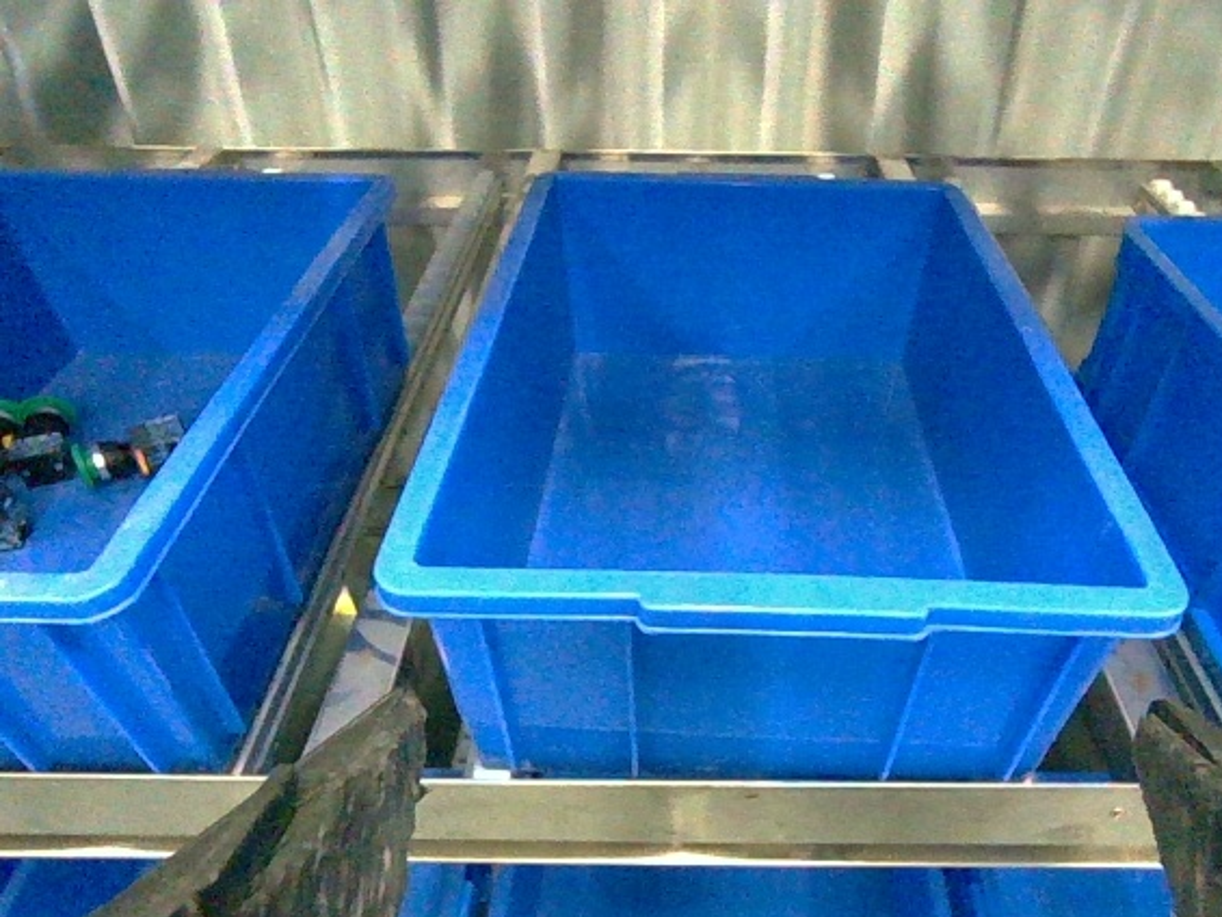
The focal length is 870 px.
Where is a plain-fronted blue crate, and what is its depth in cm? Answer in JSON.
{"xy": [771, 498], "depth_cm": 68.1}
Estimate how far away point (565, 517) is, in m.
0.665
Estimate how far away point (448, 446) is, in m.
0.448
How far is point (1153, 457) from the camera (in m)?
0.637
